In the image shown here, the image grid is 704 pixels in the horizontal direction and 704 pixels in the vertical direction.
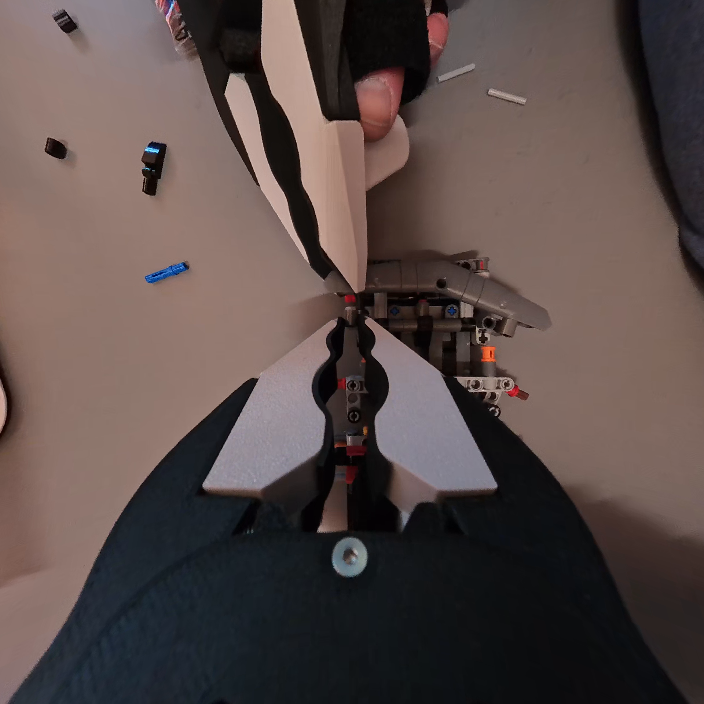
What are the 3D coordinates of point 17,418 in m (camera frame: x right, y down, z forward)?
(-0.200, 0.040, 0.177)

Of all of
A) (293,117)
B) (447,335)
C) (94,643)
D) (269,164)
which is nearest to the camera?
(94,643)

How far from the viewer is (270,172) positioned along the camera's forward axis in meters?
0.132

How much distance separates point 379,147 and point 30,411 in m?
0.244

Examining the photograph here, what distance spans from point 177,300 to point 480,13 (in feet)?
0.851

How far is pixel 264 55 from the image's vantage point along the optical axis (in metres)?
0.104

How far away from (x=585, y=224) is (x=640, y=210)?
36 mm

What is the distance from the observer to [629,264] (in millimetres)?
184

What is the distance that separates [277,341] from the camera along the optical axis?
0.594 feet

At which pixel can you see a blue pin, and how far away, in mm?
(166, 272), 175 mm

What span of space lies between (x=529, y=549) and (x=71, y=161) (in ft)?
0.927

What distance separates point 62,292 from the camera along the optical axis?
7.03 inches

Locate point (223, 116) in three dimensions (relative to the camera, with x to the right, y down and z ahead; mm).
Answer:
(-62, -114, 142)

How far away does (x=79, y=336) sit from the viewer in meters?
0.178

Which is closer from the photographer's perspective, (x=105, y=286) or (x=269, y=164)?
(x=269, y=164)

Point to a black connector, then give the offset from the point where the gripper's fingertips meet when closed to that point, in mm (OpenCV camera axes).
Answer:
[152,167], offset (-119, -94, 25)

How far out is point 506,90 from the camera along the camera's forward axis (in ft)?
0.603

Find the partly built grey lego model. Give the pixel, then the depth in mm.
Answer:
[438, 300], 160 mm

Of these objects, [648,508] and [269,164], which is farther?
[648,508]

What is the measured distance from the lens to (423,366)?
100 millimetres
